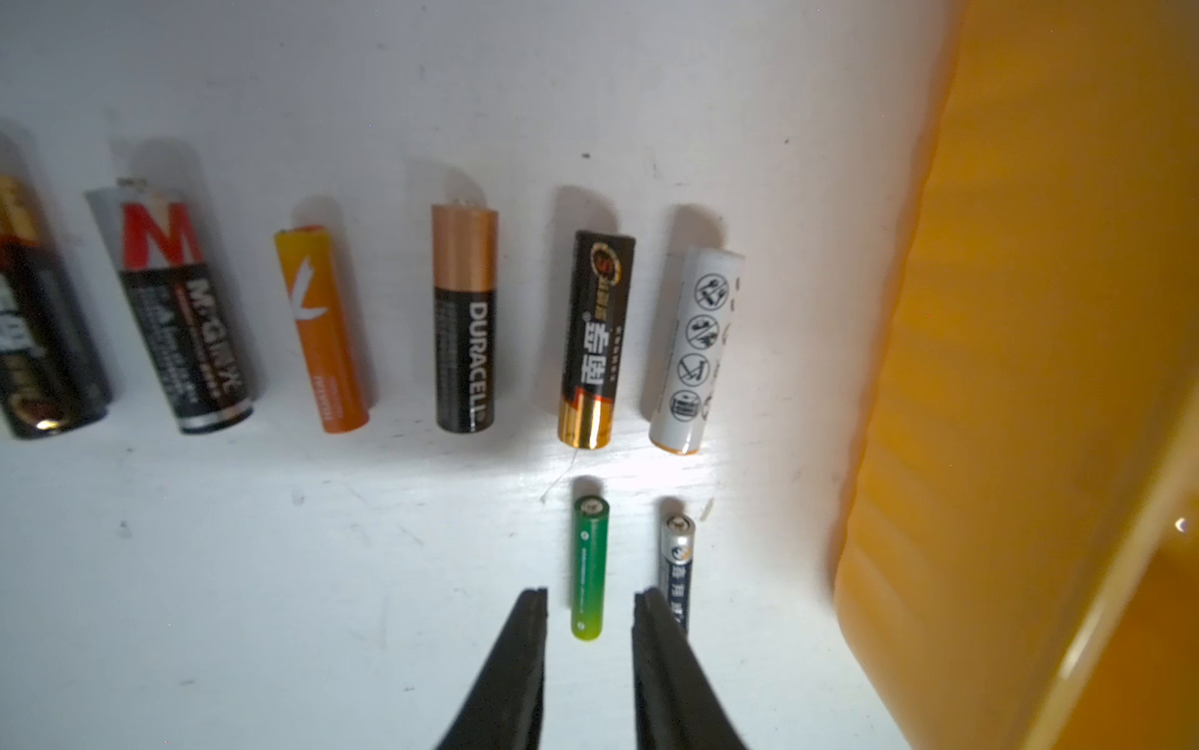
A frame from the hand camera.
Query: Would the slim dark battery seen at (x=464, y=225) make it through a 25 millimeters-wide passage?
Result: yes
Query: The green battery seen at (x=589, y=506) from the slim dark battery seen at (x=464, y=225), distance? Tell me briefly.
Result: About 76 millimeters, straight-line.
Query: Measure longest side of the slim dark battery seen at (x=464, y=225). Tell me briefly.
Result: 47 millimeters, roughly.
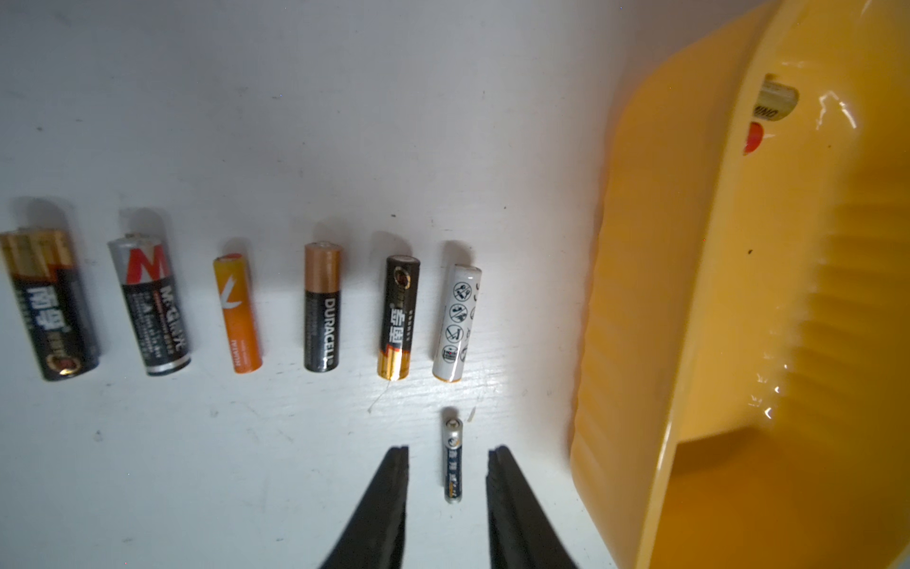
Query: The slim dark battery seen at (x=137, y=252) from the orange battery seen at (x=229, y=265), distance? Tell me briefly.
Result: About 27 millimeters, straight-line.
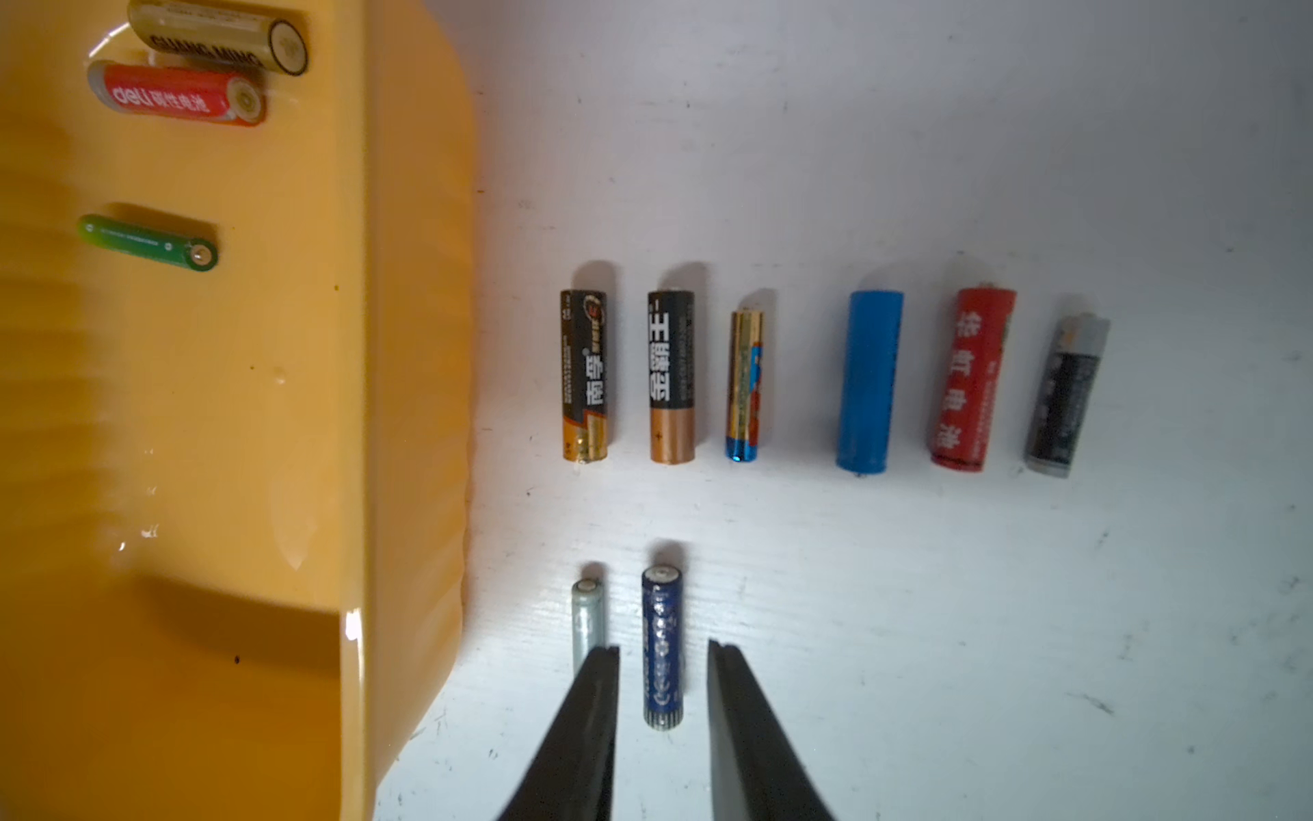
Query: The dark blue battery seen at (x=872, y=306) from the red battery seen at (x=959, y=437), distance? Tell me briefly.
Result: About 41 millimeters, straight-line.
